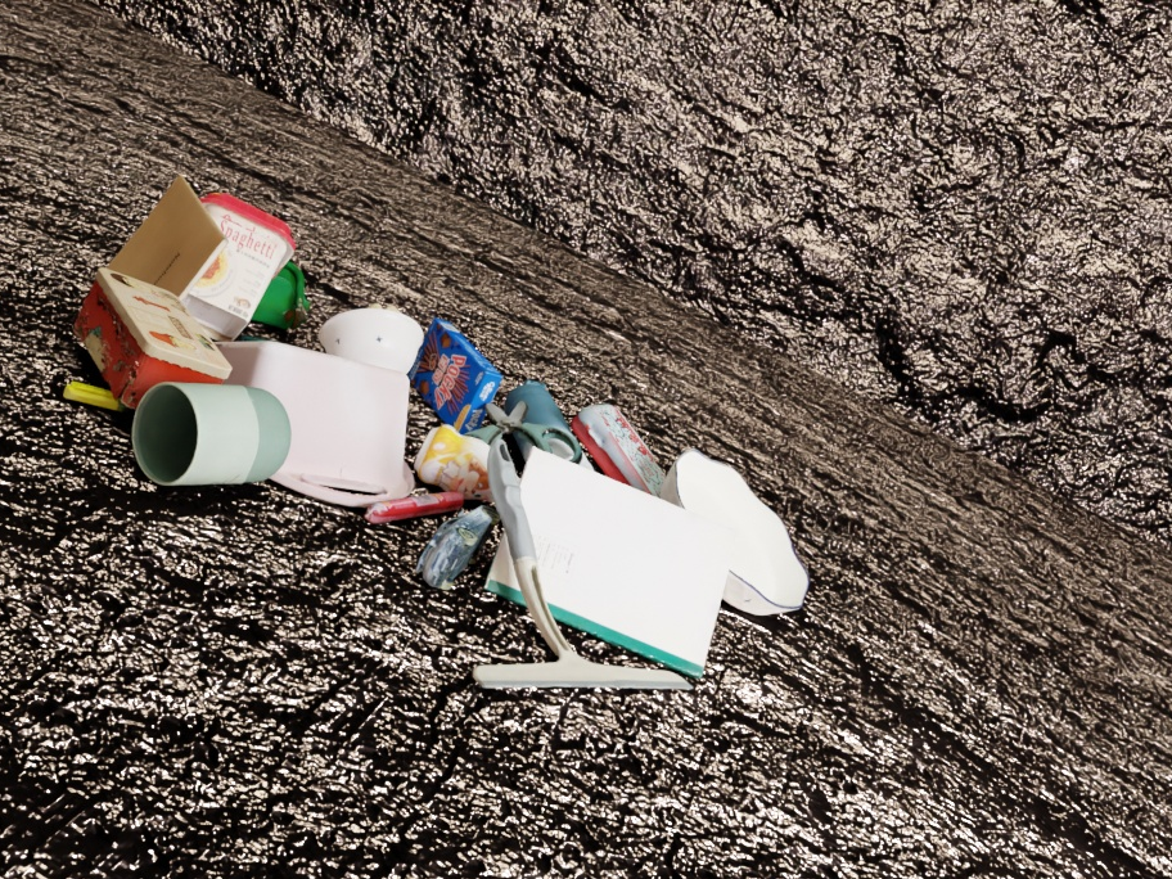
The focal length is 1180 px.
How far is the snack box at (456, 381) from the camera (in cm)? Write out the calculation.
Opposite edges: (436, 317), (463, 432)
Real size ≈ 14.0 cm
Apparent size = √((463 − 436)² + (432 − 317)²) = 118 px
Distance = focal length × real size / apparent size = 1180 × 14.0 / 118 = 140.0 cm
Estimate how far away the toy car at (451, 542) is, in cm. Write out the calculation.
Opposite edges: (482, 505), (432, 587)
Real size ≈ 8.2 cm
Apparent size = √((482 − 432)² + (587 − 505)²) = 96 px
Distance = focal length × real size / apparent size = 1180 × 8.2 / 96 = 100.8 cm
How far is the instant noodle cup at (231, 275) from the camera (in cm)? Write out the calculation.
Opposite edges: (272, 215), (212, 337)
Real size ≈ 14.6 cm
Apparent size = √((272 − 212)² + (337 − 215)²) = 136 px
Distance = focal length × real size / apparent size = 1180 × 14.6 / 136 = 126.7 cm
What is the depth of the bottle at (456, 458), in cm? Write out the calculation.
Opposite edges: (412, 464), (491, 493)
Real size ≈ 8.3 cm
Apparent size = √((491 − 412)² + (493 − 464)²) = 84 px
Distance = focal length × real size / apparent size = 1180 × 8.3 / 84 = 116.6 cm
